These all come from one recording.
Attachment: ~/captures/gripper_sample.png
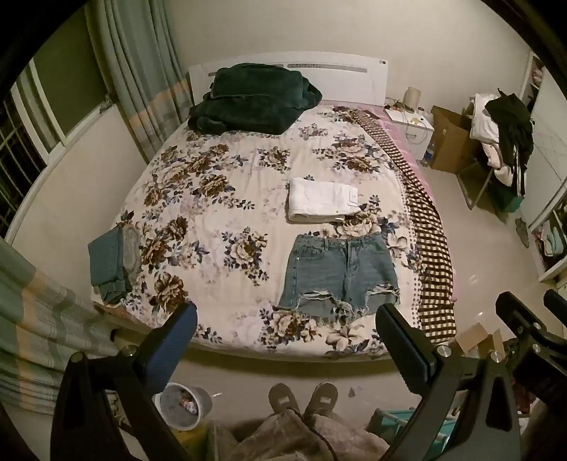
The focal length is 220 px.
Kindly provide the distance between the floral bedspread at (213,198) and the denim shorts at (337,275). About 30.3 in, straight-line.
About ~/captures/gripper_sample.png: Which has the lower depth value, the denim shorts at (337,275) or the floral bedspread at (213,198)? Going with the denim shorts.
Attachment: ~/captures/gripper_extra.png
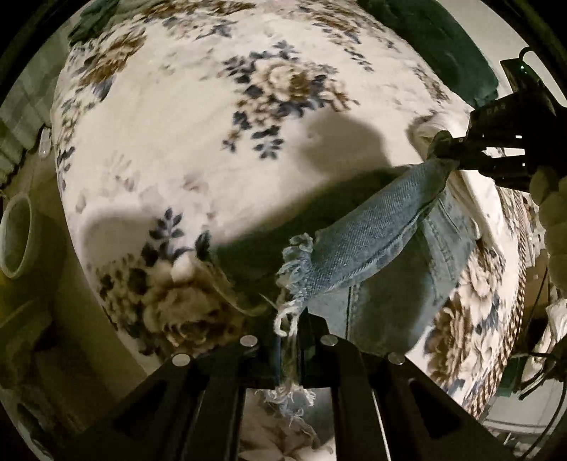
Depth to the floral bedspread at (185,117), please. 8.2 in from the camera.
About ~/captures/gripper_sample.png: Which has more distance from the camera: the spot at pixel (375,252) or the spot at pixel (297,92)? The farther one is the spot at pixel (297,92).
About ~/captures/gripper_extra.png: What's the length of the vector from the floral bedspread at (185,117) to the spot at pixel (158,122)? It comes to 1.3 in.
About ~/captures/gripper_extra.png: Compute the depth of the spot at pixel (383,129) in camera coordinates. About 11.4 in from the camera.
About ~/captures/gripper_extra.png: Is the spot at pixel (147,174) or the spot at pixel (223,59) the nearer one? The spot at pixel (147,174) is closer to the camera.
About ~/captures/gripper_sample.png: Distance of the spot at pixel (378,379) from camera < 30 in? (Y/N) N.
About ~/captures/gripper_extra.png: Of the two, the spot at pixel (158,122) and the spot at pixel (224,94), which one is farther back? Probably the spot at pixel (224,94).
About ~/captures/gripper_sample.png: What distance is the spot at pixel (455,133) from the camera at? I'd say 59.7 in.
